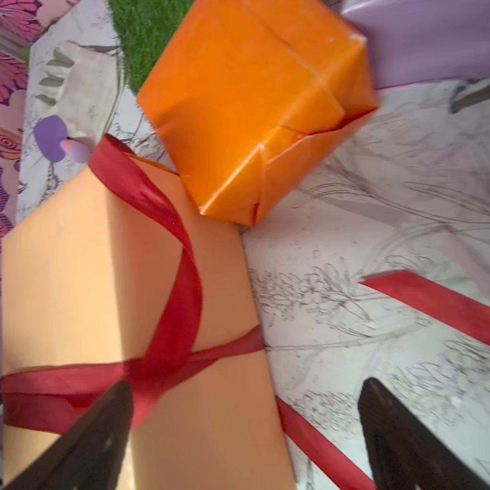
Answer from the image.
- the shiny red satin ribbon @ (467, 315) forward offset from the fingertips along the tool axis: 71 mm
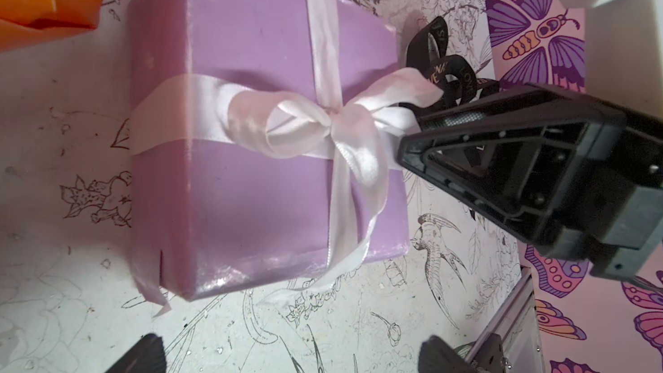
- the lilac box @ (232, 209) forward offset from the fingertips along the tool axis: 31 mm
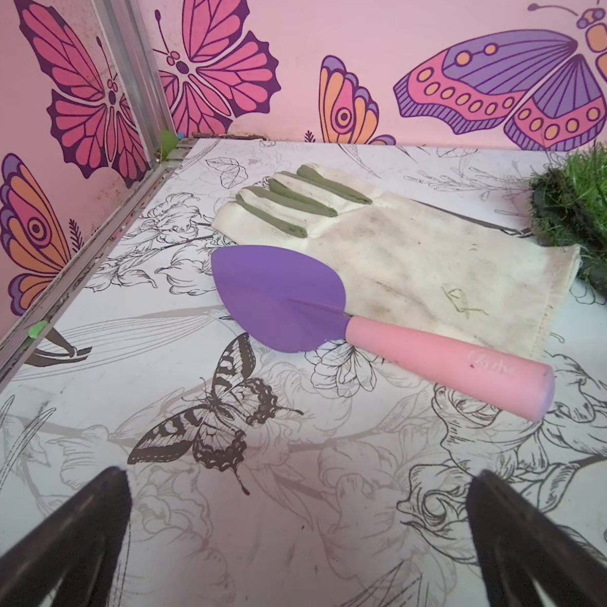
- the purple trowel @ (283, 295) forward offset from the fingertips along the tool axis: 142 mm
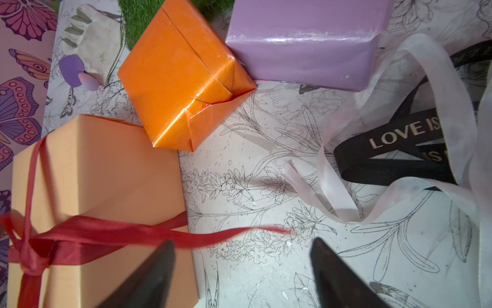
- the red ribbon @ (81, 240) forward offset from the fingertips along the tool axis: 40 mm
